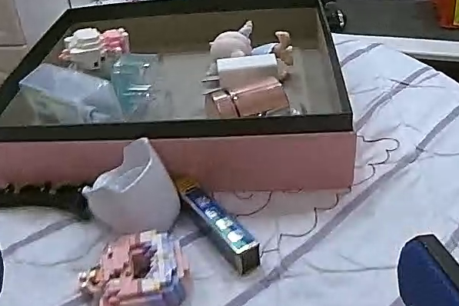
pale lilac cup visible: yes
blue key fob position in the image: blue key fob not visible
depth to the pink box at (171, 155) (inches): 12.4
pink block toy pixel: (138, 274)
